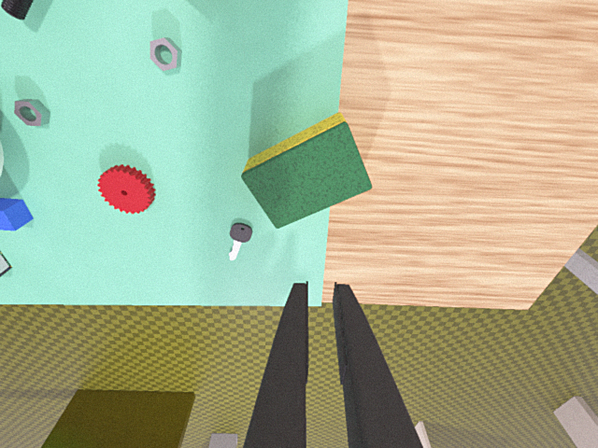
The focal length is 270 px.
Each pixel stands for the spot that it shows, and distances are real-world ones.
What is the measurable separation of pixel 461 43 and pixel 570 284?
183.6 centimetres

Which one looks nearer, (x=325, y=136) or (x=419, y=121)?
(x=325, y=136)

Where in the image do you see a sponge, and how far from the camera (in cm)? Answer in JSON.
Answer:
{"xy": [307, 172], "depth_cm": 22.3}

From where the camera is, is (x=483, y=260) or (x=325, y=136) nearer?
(x=325, y=136)

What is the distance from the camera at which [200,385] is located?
203.1cm

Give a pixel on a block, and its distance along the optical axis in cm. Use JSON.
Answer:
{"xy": [13, 214], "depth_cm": 27.1}

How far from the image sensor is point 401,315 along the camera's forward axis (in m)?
1.563

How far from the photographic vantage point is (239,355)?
5.895ft

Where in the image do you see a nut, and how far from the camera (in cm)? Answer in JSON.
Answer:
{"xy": [158, 58], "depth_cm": 20.5}

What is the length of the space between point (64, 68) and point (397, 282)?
398 millimetres

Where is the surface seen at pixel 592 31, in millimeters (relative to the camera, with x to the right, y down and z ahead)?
(220, -145, 203)

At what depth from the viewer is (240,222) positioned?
11.70 inches

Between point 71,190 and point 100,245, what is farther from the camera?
point 100,245

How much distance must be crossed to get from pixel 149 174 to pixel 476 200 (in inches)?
13.16

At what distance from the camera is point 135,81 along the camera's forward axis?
0.220 meters

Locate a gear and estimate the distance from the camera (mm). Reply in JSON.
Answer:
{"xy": [126, 189], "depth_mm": 260}

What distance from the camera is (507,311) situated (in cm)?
154.6

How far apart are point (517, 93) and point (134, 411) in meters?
2.649

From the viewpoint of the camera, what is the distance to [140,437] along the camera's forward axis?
183.4 cm

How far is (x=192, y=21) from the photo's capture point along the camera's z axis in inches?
7.78

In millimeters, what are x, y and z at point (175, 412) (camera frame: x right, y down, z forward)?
(-898, 1366, 1967)

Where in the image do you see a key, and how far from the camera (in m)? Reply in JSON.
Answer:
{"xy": [239, 237], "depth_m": 0.304}
